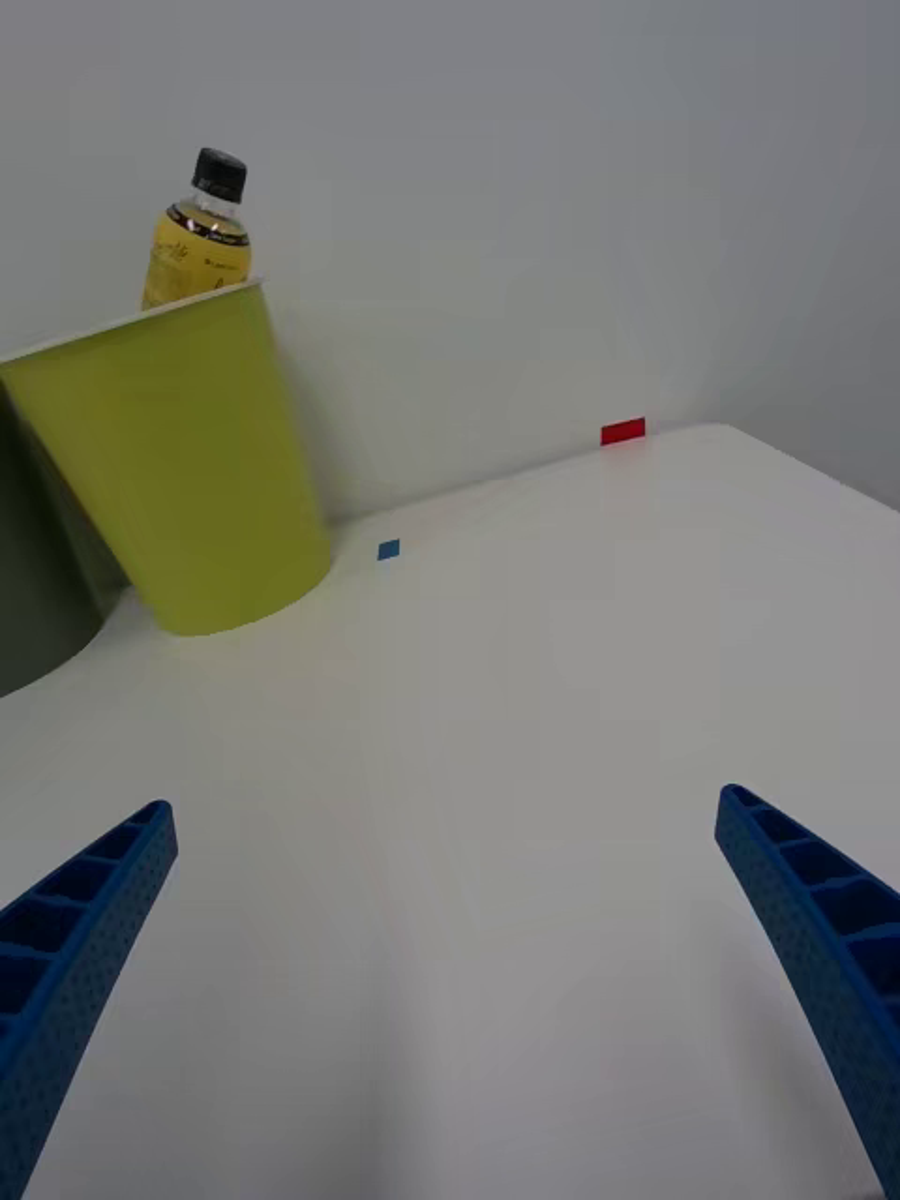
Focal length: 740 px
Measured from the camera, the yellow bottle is 47.5 centimeters away.
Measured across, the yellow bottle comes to 5.8 centimeters.
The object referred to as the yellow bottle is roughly 8.7 centimeters long.
